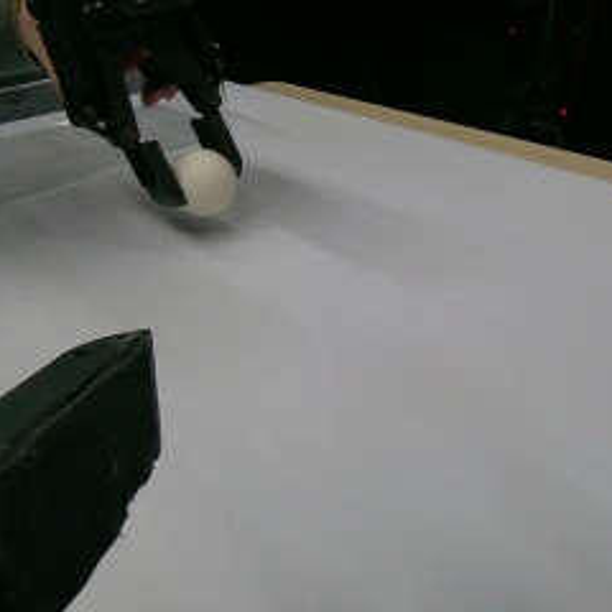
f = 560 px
(1) Verify: width of the white ball > 0.074 m?
A) Yes B) No
Solution: B
(2) Tell me how far into the scene the white ball sits, measured from the camera.
A) 0.679 m B) 1.424 m C) 0.323 m D) 2.987 m
Solution: C
